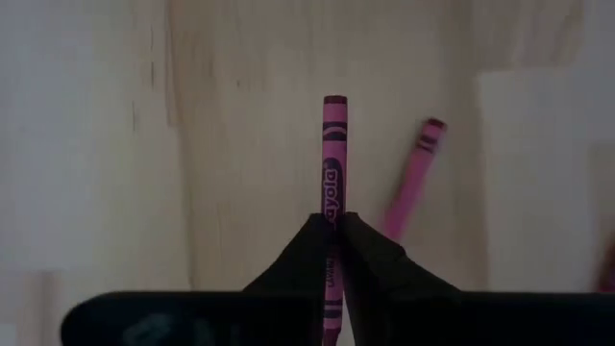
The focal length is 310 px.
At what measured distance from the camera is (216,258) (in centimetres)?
14.8

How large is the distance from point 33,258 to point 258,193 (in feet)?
0.39

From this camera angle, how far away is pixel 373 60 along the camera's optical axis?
14.1 centimetres

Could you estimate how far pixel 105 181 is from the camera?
0.15 metres

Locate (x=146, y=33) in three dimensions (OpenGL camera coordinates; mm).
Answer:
(-78, 69, -148)

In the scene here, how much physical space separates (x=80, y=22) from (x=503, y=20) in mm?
198

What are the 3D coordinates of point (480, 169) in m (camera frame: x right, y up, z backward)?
(0.077, 0.003, -0.139)

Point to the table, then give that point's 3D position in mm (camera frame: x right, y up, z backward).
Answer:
[240,144], at (-32, 15, -146)

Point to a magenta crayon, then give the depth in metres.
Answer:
[332, 158], 0.102 metres

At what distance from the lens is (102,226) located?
0.497 feet

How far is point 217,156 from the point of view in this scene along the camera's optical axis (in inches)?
5.79

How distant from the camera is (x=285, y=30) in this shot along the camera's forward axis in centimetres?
14.3

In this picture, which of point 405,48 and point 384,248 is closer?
point 384,248

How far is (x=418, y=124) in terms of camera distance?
0.460 ft

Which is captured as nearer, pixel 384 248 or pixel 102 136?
pixel 384 248

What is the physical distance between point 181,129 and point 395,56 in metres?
0.10

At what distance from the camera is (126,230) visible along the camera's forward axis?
0.15 meters

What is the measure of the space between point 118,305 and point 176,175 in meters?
0.12

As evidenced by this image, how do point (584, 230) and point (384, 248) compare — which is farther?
point (584, 230)
